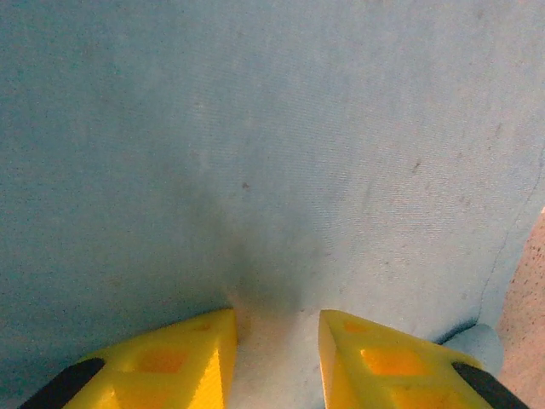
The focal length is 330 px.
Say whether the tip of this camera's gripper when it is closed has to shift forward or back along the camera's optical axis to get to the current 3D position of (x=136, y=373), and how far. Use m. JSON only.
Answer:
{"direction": "back", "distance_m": 0.033}

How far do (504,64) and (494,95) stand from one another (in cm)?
1.0

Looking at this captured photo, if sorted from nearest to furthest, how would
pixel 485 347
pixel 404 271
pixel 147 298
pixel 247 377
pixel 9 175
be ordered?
pixel 9 175, pixel 147 298, pixel 247 377, pixel 404 271, pixel 485 347

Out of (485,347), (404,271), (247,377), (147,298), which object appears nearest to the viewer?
(147,298)

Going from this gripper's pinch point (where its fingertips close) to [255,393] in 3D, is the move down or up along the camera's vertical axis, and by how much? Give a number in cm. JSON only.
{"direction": "down", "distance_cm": 2.8}

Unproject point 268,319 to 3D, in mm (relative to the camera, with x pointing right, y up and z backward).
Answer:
(-1, -35, -100)

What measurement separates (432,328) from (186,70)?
15.7 centimetres

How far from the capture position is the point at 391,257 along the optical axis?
12.0 cm

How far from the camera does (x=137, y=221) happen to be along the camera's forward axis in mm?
70

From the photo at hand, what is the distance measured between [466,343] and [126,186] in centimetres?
17.3

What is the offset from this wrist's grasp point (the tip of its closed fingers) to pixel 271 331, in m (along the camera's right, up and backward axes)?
(-0.002, -0.005, -0.009)

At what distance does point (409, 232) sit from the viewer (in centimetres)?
12.0

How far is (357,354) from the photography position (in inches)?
2.61

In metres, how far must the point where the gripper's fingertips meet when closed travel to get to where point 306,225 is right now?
0.03

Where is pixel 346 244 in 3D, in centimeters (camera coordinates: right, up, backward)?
(2.3, -1.3, -10.5)

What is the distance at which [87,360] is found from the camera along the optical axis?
6.4 centimetres

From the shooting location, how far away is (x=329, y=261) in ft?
0.34

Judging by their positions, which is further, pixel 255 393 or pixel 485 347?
pixel 485 347

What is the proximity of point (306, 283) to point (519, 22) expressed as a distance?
0.368 ft

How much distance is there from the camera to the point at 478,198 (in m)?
0.14

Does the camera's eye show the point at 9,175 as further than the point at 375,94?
No

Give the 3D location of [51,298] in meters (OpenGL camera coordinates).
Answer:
(-0.045, -0.019, -0.066)

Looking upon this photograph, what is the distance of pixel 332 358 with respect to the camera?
7.3cm

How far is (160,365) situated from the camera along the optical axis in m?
0.07

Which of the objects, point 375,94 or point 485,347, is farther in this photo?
point 485,347

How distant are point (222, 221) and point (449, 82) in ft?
0.27

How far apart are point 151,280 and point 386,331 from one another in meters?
0.06
